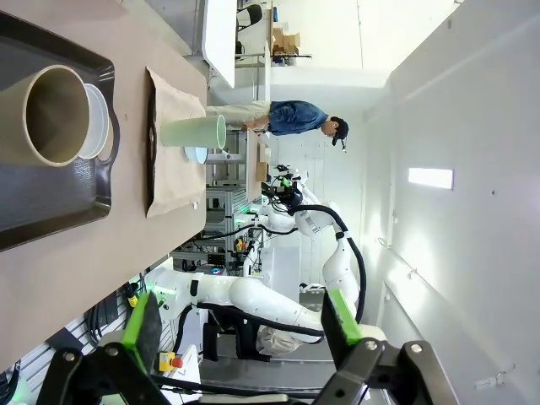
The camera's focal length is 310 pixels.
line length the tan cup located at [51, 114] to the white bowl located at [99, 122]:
0.2 m
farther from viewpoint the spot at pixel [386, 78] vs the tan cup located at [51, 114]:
The spot at pixel [386, 78]
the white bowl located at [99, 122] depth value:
0.4 m
